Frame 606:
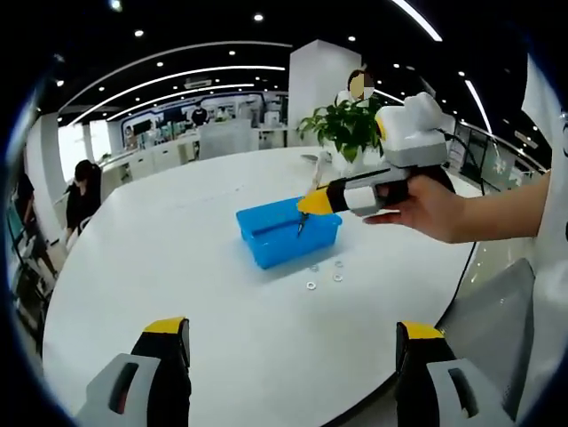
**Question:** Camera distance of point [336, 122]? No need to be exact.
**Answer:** 61 centimetres

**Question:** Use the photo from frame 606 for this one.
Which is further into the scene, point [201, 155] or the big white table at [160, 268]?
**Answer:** point [201, 155]

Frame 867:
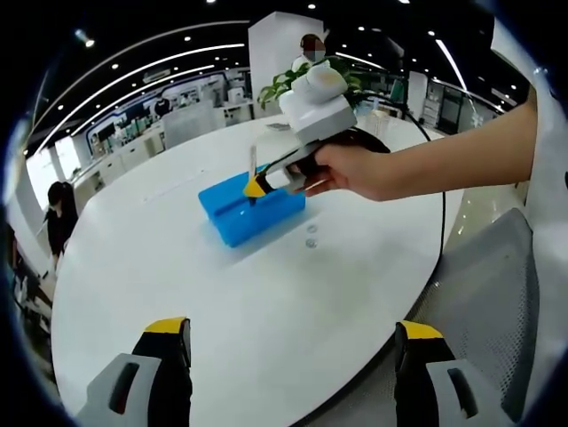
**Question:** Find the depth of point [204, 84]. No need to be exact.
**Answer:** 368 centimetres

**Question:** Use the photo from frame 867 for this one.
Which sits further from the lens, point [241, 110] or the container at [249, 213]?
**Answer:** point [241, 110]

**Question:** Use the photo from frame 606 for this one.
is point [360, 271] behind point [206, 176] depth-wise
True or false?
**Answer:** false

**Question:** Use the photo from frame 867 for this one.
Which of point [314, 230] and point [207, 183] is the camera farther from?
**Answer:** point [207, 183]

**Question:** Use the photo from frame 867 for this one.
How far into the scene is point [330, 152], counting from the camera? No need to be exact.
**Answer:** 18 centimetres

